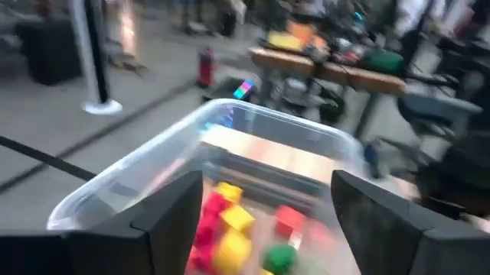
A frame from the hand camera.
three-part gripper move to the green block located at (279,258): 2.8 centimeters right, 17.2 centimeters down, 12.5 centimeters forward
